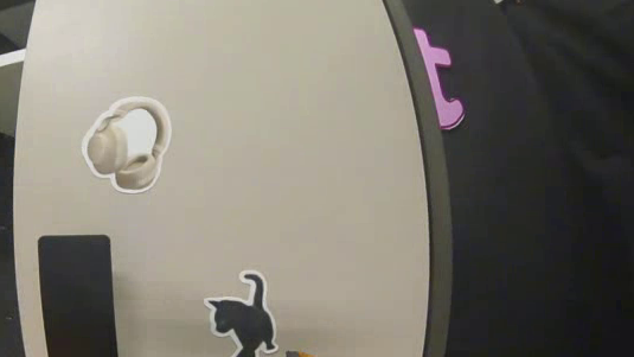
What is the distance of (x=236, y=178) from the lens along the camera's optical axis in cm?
19.8

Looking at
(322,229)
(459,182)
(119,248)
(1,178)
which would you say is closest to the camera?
(119,248)

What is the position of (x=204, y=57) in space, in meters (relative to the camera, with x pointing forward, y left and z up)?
(0.207, 0.062, 0.082)

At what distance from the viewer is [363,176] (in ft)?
0.717

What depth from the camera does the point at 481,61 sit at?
840 mm

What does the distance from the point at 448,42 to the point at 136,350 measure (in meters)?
0.917

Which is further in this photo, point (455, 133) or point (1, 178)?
point (455, 133)

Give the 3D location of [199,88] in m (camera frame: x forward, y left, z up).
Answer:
(0.203, 0.064, 0.059)

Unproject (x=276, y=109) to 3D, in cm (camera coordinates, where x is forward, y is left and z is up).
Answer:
(21.2, 2.1, 4.4)

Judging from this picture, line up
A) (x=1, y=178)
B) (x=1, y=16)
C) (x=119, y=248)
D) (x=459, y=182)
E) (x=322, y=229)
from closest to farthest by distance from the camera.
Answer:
(x=119, y=248)
(x=322, y=229)
(x=1, y=16)
(x=1, y=178)
(x=459, y=182)

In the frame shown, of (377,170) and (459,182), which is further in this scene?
(459,182)

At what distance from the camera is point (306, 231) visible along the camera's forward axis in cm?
20.3

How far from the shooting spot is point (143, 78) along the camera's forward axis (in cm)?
19.5

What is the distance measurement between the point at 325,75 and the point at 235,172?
0.289 ft

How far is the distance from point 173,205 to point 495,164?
30.95 inches

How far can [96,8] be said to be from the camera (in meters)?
0.196

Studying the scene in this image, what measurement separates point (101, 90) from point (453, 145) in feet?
2.393

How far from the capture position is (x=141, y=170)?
185 millimetres

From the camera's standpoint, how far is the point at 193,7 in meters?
0.213

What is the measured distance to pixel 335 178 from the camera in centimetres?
21.3

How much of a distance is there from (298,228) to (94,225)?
0.110 metres

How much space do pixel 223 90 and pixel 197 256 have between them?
0.106 meters

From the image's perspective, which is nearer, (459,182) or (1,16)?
(1,16)
